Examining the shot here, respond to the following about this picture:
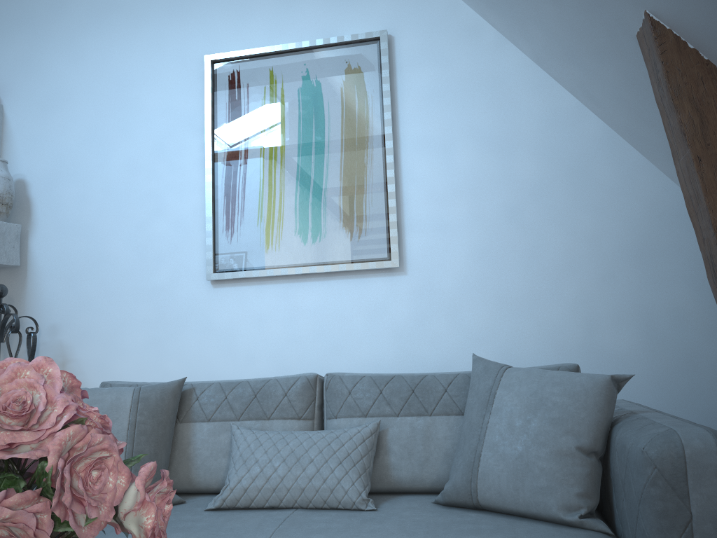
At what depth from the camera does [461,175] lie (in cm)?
294

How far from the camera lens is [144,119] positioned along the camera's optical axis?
3310 mm

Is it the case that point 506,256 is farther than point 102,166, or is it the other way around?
point 102,166

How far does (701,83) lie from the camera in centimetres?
191

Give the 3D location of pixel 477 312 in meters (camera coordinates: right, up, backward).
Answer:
(0.55, -0.20, -2.84)

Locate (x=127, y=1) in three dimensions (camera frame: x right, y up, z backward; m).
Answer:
(-1.28, 1.48, -3.43)

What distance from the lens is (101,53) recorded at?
342cm

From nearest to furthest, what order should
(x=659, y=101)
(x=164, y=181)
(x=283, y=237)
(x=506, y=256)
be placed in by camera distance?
(x=659, y=101)
(x=506, y=256)
(x=283, y=237)
(x=164, y=181)

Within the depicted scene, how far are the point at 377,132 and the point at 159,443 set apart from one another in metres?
1.72

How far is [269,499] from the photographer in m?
1.99

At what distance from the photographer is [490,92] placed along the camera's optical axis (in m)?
2.96

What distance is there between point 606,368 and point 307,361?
4.44 feet

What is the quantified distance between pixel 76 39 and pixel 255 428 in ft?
8.23

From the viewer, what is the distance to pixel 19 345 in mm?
2868

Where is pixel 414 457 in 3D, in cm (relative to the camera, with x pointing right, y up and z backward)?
(19, -64, -213)

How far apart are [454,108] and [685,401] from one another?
1.66 m

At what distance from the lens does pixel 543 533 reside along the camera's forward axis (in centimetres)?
164

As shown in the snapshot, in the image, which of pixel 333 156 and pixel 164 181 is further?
pixel 164 181

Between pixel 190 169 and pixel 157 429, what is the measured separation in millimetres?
1499

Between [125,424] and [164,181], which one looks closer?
[125,424]

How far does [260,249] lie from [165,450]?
3.77 ft

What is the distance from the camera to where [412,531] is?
171 cm

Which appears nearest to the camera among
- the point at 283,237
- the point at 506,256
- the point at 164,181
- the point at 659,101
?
the point at 659,101
